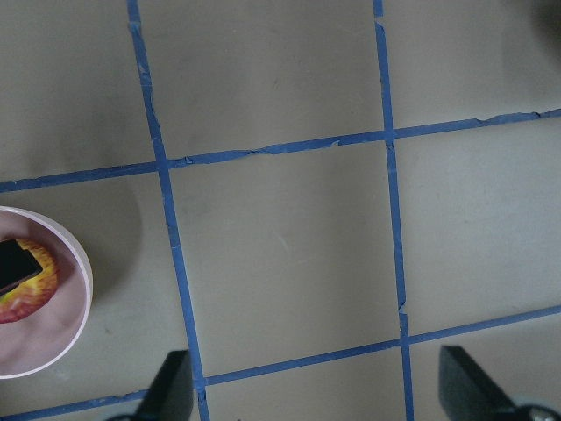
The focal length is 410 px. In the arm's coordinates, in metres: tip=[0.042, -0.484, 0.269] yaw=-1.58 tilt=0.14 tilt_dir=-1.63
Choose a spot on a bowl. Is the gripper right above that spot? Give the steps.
Bowl: at (38, 339)
Where the gripper would land: (259, 241)
Gap right in the image ~ -0.219 m
Gap up in the image ~ -0.086 m
Image right, in the arm's axes = (cos(yaw), sin(yaw)) = (cos(-1.58), sin(-1.58)) = (-0.009, -1.000)
Image up, in the arm's axes = (-sin(yaw), cos(yaw)) = (1.000, -0.009)
Move = gap right * image right + gap up * image up = -0.219 * (-0.009, -1.000) + (-0.086) * (1.000, -0.009) = (-0.084, 0.220) m
Target = tip + move = (0.042, -0.484) + (-0.084, 0.220) = (-0.042, -0.264) m
Distance to move = sqrt((-0.084)**2 + 0.220**2) = 0.235 m
Lined up (within 0.02 m)? 0.235 >= 0.02, so no
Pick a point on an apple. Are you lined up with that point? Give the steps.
Apple: at (33, 293)
Where the gripper would land: (259, 241)
Gap right in the image ~ -0.201 m
Gap up in the image ~ -0.028 m
Image right, in the arm's axes = (cos(yaw), sin(yaw)) = (cos(-1.58), sin(-1.58)) = (-0.009, -1.000)
Image up, in the arm's axes = (-sin(yaw), cos(yaw)) = (1.000, -0.009)
Move = gap right * image right + gap up * image up = -0.201 * (-0.009, -1.000) + (-0.028) * (1.000, -0.009) = (-0.026, 0.201) m
Target = tip + move = (0.042, -0.484) + (-0.026, 0.201) = (0.016, -0.283) m
Distance to move = sqrt((-0.026)**2 + 0.201**2) = 0.203 m
Lined up (within 0.02 m)? 0.203 >= 0.02, so no
